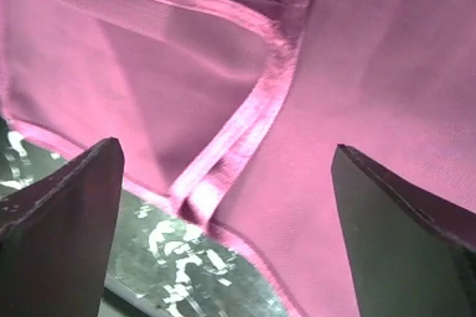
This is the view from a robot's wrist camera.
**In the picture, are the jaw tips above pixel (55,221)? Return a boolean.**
True.

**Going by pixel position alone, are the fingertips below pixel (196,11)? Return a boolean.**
True.

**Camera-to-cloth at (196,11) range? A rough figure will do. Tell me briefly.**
168mm, roughly.

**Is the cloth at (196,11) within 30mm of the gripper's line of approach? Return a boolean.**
true

